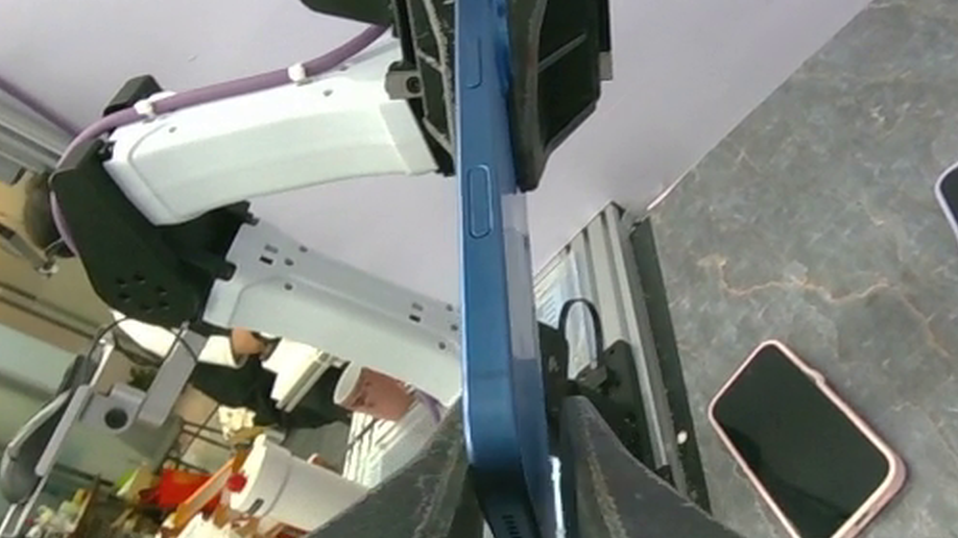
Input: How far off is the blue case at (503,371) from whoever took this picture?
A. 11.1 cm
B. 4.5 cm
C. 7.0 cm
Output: A
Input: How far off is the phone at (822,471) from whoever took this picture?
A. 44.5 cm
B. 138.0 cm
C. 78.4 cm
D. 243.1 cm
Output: A
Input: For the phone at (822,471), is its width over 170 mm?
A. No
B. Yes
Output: A
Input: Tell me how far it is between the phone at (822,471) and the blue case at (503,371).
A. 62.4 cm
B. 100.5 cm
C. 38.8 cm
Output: C
